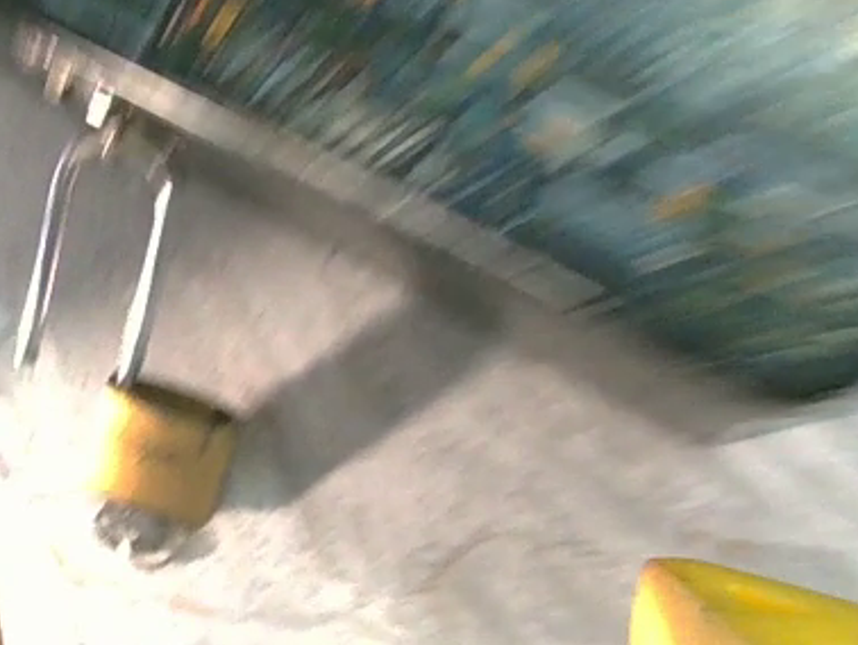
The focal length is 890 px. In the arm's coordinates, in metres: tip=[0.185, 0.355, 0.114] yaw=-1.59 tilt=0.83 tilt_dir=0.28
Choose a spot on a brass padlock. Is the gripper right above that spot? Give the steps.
Brass padlock: pixel (160, 448)
Spot straight below the gripper: (464, 595)
Error right in the picture ≈ -0.058 m
Error up in the picture ≈ 0.031 m
Picture right, in the arm's axes = (cos(yaw), sin(yaw)) = (cos(-1.59), sin(-1.59)) = (-0.019, -1.000)
Picture up, in the arm's axes = (-sin(yaw), cos(yaw)) = (1.000, -0.019)
Move = error right · picture right + error up · picture up = -0.058 · (-0.019, -1.000) + 0.031 · (1.000, -0.019) = (0.032, 0.057) m
Goal = tip + move = (0.185, 0.355) + (0.032, 0.057) = (0.217, 0.412) m
Distance to move = √(0.032² + 0.057²) = 0.065 m
Lined up (within 0.02 m)? 0.065 ≥ 0.02, so no
